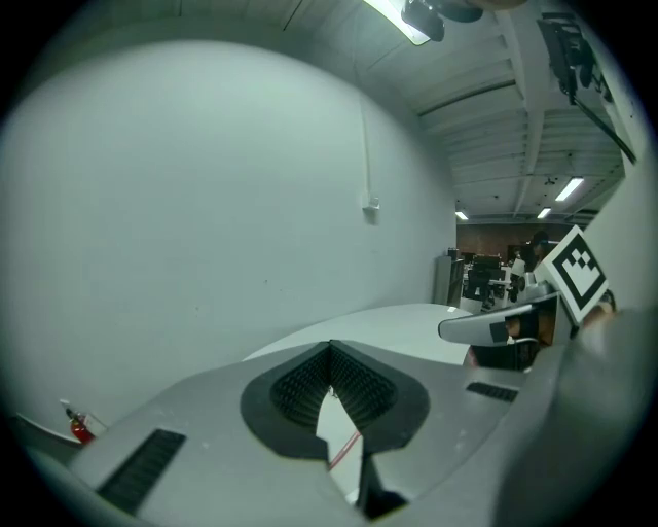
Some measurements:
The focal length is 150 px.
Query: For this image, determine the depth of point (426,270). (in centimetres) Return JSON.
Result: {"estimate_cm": 125.3}
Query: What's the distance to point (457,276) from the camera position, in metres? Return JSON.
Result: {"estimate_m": 1.517}
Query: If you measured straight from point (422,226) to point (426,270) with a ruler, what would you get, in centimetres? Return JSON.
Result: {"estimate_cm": 38.7}
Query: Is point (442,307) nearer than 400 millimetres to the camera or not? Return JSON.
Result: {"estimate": false}
